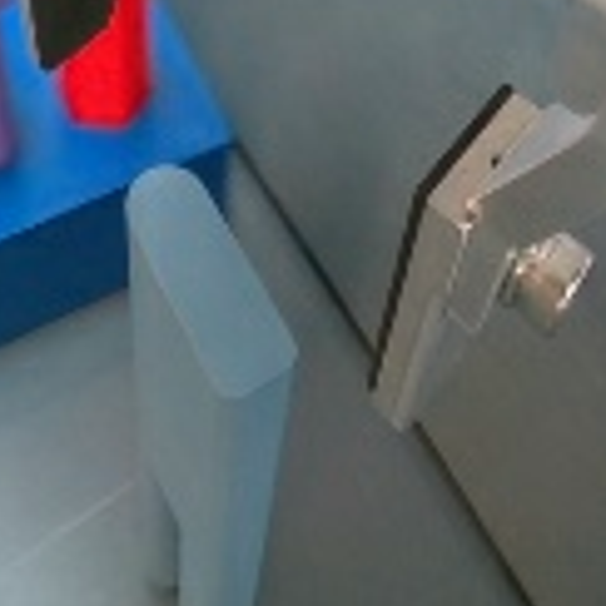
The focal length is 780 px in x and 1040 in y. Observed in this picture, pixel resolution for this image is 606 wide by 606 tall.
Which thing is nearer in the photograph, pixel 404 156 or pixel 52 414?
pixel 52 414

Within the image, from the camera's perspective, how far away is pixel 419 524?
0.321 metres

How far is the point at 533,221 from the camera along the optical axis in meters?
0.107

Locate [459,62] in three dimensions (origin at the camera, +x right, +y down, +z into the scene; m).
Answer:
(0.064, -0.075, 0.338)

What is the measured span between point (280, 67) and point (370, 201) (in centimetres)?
7.4

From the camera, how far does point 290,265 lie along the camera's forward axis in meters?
0.374

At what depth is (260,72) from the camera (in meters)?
0.393

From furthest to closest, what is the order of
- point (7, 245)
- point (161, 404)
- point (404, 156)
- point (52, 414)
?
1. point (404, 156)
2. point (52, 414)
3. point (7, 245)
4. point (161, 404)

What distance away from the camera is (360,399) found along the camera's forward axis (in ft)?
1.130

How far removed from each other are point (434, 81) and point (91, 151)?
0.148 m

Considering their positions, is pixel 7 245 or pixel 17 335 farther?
pixel 17 335

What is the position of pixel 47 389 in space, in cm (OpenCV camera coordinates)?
(-11.1, 2.8, 32.5)

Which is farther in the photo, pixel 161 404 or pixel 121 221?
pixel 121 221

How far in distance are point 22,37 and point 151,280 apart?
222mm

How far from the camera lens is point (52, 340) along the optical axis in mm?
337

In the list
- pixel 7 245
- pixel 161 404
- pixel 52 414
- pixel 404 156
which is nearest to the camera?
pixel 161 404

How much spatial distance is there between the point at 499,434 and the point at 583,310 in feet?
0.154

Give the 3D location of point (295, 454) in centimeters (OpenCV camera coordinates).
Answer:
(-0.4, 4.8, 32.8)

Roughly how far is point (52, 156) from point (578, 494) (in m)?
0.230

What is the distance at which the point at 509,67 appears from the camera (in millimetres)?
327

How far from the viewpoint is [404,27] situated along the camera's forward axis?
35.3 centimetres

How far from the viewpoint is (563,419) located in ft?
0.997

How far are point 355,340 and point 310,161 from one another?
0.220 feet
